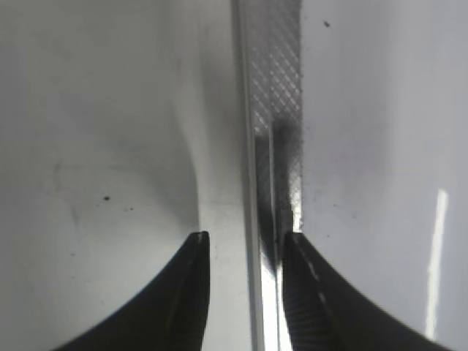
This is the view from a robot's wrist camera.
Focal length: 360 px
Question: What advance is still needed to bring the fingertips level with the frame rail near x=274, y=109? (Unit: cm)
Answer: ~0.8cm

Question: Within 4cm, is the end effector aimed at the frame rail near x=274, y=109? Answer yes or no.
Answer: no

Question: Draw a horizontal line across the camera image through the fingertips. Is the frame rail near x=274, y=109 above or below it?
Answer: above

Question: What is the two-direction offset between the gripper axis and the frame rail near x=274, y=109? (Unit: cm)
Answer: right by 0.9cm; up by 5.2cm

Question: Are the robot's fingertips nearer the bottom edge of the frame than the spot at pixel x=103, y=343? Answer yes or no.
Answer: no

